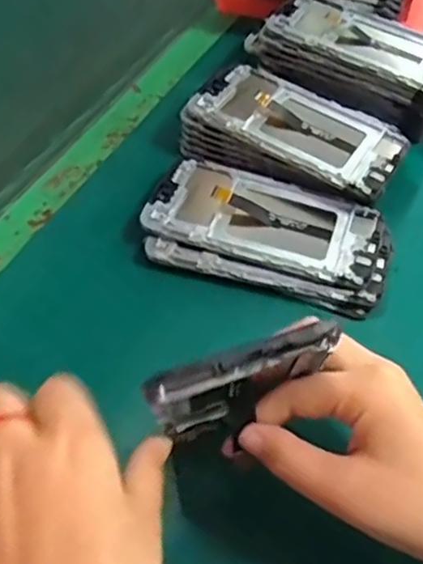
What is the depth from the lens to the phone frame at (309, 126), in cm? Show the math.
Edge pixels: (186, 103), (402, 159)
Physical span across the line of sight ~ 16.7 cm
Apparent span = sqrt((402 - 186)**2 + (159 - 103)**2) = 223 px
Focal length ~ 640 px
Depth = focal length * physical span / apparent span = 640 * 16.7 / 223 = 47.9 cm
